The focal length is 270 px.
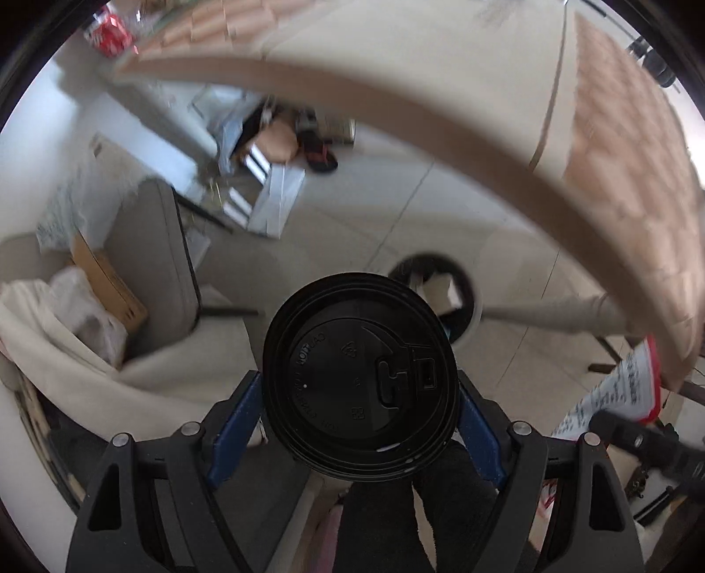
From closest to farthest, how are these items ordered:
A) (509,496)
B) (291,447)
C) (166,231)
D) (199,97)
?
(509,496) → (291,447) → (166,231) → (199,97)

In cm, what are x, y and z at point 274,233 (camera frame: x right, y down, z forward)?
(-28.0, -23.6, 89.5)

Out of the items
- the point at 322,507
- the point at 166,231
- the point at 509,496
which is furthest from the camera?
the point at 322,507

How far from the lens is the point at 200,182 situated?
32.25 inches

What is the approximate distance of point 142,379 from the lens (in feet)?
1.228

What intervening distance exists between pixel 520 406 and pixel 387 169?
1.008m

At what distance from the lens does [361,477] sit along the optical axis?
95 mm

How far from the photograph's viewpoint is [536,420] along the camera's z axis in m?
0.812

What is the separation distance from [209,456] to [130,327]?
0.489 m

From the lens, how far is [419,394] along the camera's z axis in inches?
4.14

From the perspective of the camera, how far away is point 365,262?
0.883 meters

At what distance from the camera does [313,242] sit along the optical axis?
89.9 cm

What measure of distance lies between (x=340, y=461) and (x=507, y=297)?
35.91 inches

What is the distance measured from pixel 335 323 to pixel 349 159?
957mm

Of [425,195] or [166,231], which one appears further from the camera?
[425,195]

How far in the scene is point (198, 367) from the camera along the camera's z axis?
533 mm

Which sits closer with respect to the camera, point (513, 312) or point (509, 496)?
point (509, 496)

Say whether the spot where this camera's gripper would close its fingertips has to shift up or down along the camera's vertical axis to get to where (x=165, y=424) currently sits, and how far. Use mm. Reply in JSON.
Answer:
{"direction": "down", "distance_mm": 191}

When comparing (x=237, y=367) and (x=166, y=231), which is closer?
(x=166, y=231)

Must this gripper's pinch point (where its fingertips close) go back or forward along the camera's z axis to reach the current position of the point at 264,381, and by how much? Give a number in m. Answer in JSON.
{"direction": "back", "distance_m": 0.021}

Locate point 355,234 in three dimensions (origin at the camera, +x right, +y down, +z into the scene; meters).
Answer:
(0.005, -0.224, 0.890)

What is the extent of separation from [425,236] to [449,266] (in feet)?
0.932

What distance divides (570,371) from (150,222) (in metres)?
1.447

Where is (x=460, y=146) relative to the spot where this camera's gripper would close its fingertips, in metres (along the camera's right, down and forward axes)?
(0.065, -0.129, 0.006)

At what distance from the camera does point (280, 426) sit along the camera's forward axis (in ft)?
0.339

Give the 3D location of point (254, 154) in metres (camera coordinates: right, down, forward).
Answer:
(-0.318, -0.466, 0.722)

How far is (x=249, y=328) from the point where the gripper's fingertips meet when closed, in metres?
0.856
